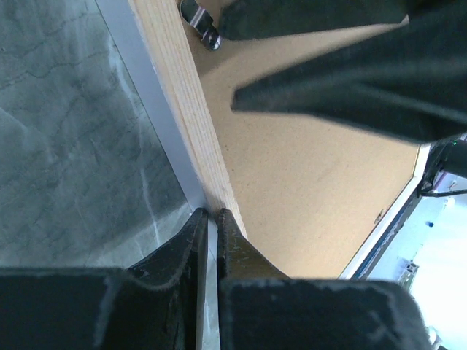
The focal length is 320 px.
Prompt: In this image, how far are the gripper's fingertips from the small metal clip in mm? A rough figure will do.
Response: 83

